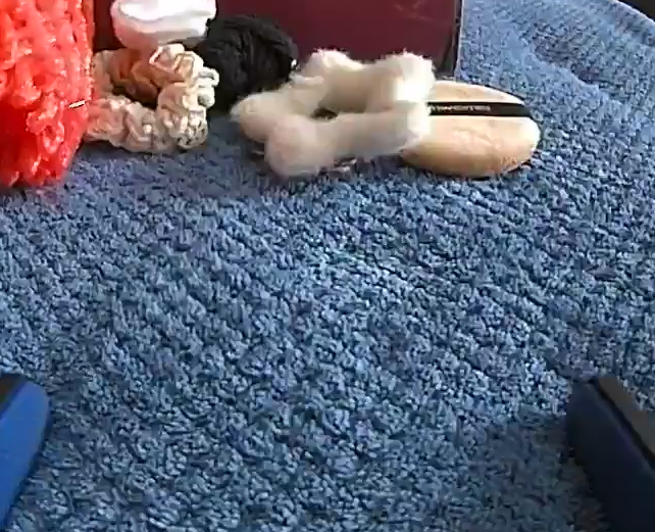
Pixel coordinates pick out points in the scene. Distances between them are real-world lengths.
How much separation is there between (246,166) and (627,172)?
0.120 metres

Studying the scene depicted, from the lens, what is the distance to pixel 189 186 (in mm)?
169

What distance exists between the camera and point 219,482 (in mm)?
94

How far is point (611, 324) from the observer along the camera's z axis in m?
0.129

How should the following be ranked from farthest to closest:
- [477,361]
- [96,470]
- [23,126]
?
[23,126] → [477,361] → [96,470]

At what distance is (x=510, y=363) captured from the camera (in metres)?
0.120

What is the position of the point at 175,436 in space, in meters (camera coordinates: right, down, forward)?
(-0.025, 0.029, 0.101)

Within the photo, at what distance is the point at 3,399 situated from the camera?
90 mm

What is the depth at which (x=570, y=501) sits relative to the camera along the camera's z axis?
0.307ft

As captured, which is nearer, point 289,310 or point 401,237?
point 289,310

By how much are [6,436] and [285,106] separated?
0.434 feet

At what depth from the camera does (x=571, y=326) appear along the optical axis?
12.8cm

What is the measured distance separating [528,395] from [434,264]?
0.043m

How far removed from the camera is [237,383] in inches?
4.42

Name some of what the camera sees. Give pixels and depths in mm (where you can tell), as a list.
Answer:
- beige puff (473,130): 182 mm
- white fluffy ring (335,107)
- blue towel (407,312): 130 mm
- orange-red pouf (9,66): 135 mm
- black ball (249,52): 198 mm

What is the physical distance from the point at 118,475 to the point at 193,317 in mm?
41

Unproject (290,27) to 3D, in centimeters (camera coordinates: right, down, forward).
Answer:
(-1.4, -8.8, 22.1)

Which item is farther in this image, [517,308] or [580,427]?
[517,308]
